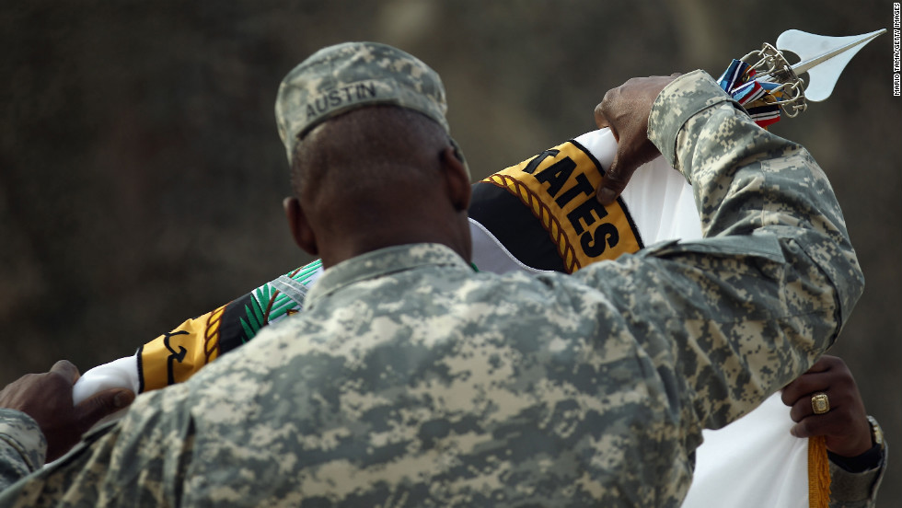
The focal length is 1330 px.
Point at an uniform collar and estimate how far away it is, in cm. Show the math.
Pixel: (384, 265)
Opposite edges: (310, 289), (456, 252)
Size in pixels = sqrt((456 - 310)**2 + (289 - 252)**2) = 151 px
True size ~ 13.2 cm
Distance from the camera = focal length * true size / size in pixels = 1330 * 13.2 / 151 = 116.3 cm
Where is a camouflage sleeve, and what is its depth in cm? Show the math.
Pixel: (737, 264)
Opposite edges: (729, 421), (737, 107)
Size in pixels = sqrt((737 - 729)**2 + (421 - 107)**2) = 314 px
True size ~ 29.4 cm
Distance from the camera = focal length * true size / size in pixels = 1330 * 29.4 / 314 = 124.5 cm
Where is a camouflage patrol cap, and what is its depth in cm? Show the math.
Pixel: (354, 86)
Opposite edges: (277, 99), (437, 74)
Size in pixels = sqrt((437 - 277)**2 + (99 - 74)**2) = 162 px
True size ~ 14.9 cm
Distance from the camera = focal length * true size / size in pixels = 1330 * 14.9 / 162 = 122.3 cm
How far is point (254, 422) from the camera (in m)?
1.102
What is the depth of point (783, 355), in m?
1.236
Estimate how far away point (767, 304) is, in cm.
122.2
